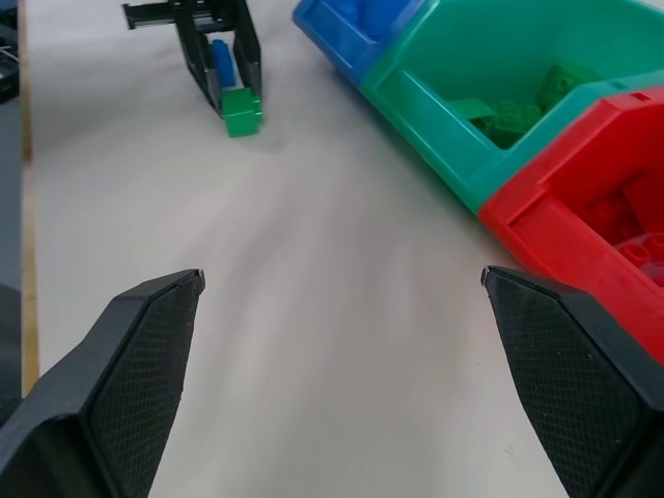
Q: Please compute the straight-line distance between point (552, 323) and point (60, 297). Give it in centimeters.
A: around 19.3 centimeters
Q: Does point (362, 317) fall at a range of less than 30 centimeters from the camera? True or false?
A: true
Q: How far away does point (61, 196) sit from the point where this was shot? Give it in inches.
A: around 8.8 inches
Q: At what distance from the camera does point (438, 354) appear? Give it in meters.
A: around 0.173 meters
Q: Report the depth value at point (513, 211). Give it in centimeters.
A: around 18.0 centimeters
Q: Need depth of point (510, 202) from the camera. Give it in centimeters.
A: around 18.1 centimeters
